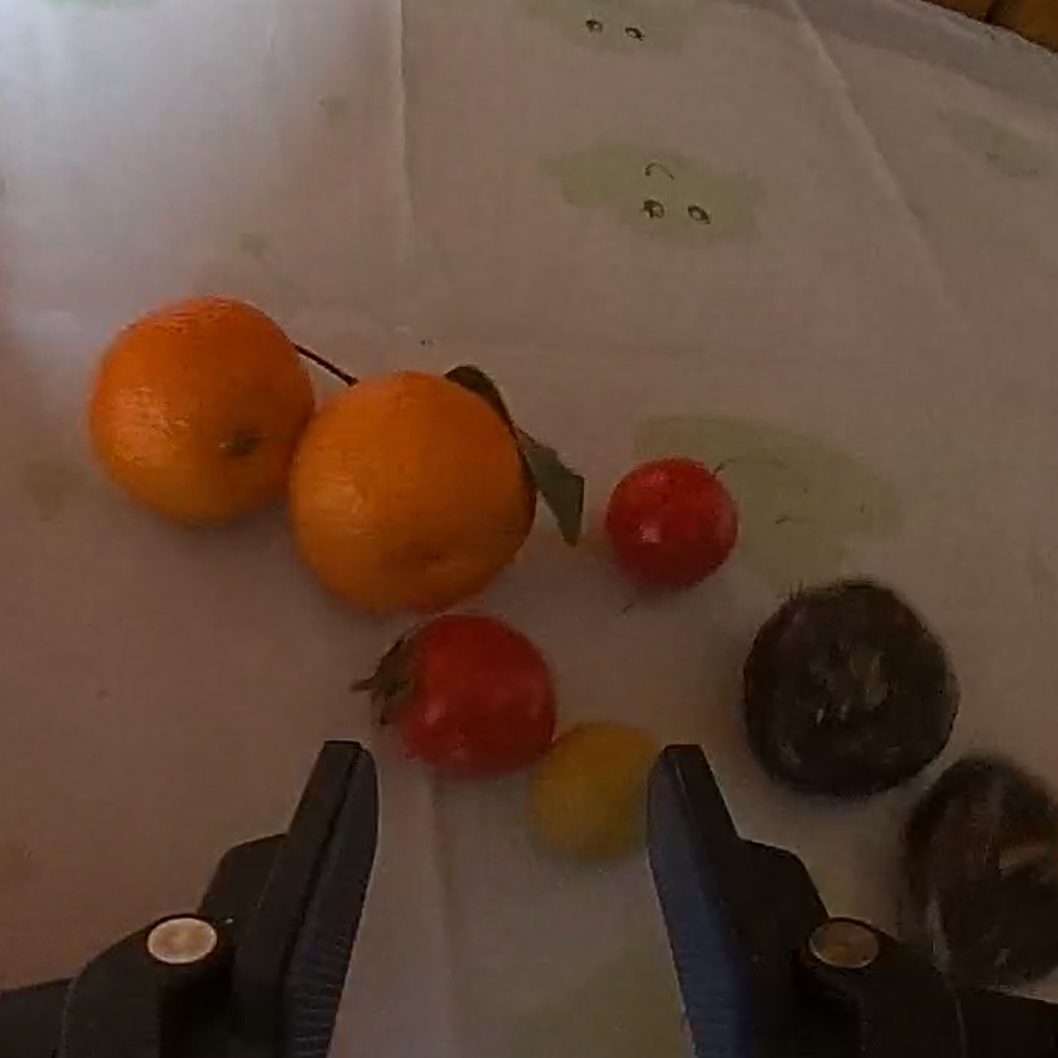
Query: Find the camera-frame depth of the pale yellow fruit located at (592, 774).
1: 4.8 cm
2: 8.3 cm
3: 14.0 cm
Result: 3
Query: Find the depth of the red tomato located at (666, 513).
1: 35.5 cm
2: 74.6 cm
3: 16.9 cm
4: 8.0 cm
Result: 3
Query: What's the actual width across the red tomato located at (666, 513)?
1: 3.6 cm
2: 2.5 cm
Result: 2
